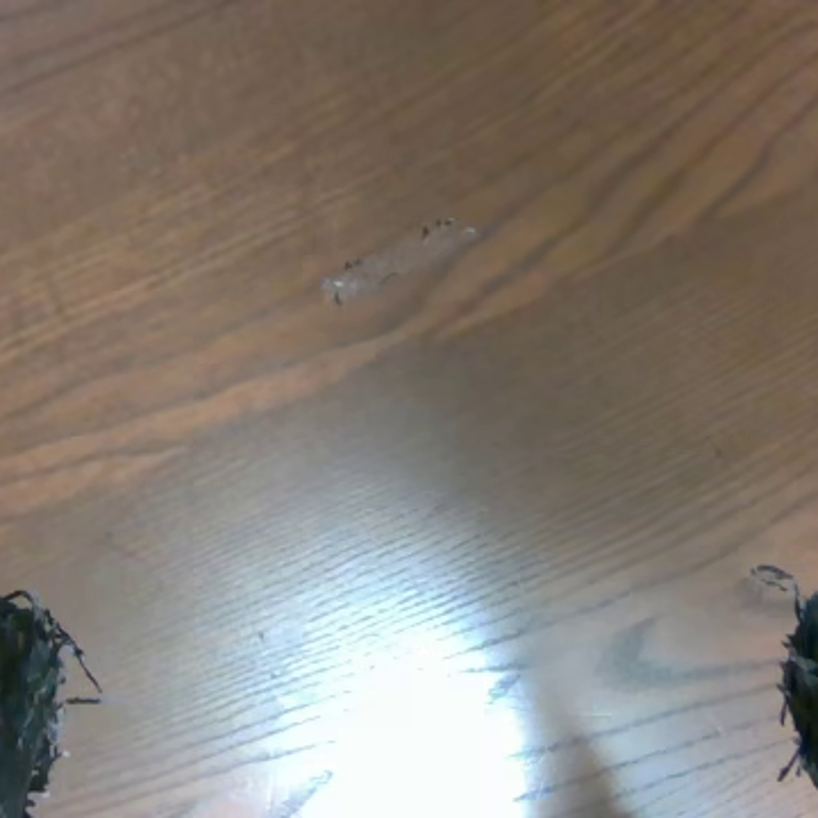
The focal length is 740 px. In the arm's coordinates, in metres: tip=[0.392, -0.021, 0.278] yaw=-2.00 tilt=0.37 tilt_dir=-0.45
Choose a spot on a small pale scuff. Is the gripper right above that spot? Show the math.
Small pale scuff: pixel (394, 255)
Going straight down, the gripper lands at: (404, 442)
Offset right in the image ≈ -0.006 m
Offset up in the image ≈ 0.095 m
Image right, in the arm's axes = (cos(yaw), sin(yaw)) = (cos(-2.00), sin(-2.00)) = (-0.416, -0.909)
Image up, in the arm's axes = (-sin(yaw), cos(yaw)) = (0.909, -0.416)
Move = offset right × image right + offset up × image up = -0.006 × (-0.416, -0.909) + 0.095 × (0.909, -0.416) = (0.089, -0.034) m
Target = tip + move = (0.392, -0.021) + (0.089, -0.034) = (0.481, -0.055) m
Distance to move = √(0.089² + (-0.034)²) = 0.095 m
Lined up (within 0.02 m)? 0.095 ≥ 0.02, so no
